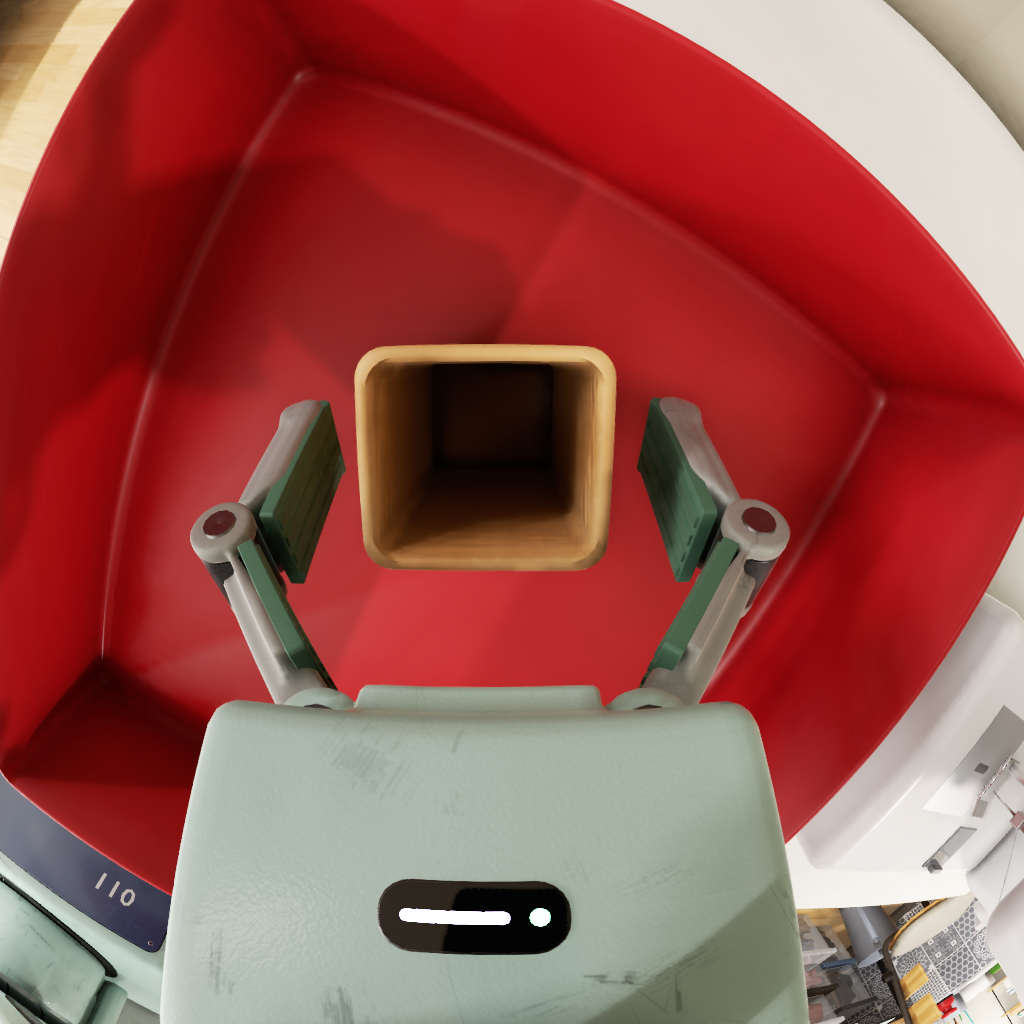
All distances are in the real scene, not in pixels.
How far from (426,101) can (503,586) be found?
0.653 feet

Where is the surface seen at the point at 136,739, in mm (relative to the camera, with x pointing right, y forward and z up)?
(-204, 206, -124)

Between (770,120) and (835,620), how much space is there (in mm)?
172

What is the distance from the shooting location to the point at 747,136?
0.302 feet

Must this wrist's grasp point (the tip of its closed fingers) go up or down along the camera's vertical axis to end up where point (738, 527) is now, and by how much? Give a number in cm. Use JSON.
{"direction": "down", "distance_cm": 2.2}

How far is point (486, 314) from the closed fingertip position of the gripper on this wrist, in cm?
6.9

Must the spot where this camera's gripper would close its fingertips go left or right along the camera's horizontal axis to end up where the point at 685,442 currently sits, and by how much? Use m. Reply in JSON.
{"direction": "right", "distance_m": 0.047}

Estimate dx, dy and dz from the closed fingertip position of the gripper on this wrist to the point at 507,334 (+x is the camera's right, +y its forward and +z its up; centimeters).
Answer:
(0.4, 4.6, 4.6)

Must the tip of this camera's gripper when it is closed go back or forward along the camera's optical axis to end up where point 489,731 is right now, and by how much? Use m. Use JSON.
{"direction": "back", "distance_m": 0.081}

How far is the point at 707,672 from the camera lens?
0.266 ft

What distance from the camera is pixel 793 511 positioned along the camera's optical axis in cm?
20.2

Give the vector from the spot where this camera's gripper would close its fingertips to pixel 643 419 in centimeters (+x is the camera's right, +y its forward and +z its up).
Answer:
(5.7, 5.5, 1.7)

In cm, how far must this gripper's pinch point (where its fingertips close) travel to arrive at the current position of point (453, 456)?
5.5

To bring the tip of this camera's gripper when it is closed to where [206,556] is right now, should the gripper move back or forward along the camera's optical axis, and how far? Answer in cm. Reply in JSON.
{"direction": "back", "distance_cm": 4.5}

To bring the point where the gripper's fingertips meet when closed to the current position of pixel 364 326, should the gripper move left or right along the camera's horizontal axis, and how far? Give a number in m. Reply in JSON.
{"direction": "left", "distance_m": 0.049}

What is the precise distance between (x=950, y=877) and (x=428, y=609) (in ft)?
2.432

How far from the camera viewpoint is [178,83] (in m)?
0.095

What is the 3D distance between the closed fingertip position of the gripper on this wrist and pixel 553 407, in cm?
5.3

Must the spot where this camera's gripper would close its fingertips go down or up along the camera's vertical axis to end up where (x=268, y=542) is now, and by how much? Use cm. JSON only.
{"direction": "down", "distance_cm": 2.6}

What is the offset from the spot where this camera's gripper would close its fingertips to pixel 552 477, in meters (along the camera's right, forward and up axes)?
(0.020, 0.038, -0.007)
